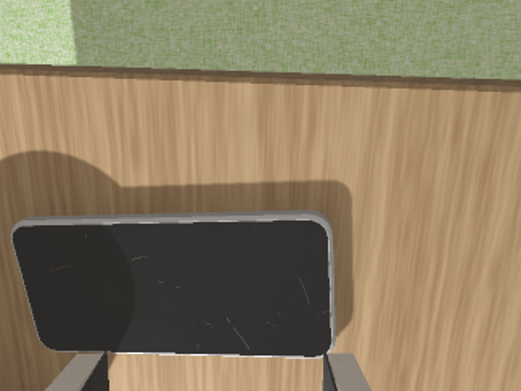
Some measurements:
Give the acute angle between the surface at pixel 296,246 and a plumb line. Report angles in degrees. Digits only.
90
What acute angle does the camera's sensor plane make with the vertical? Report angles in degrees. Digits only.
69
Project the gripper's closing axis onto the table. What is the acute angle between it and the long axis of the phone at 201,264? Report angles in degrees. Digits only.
5
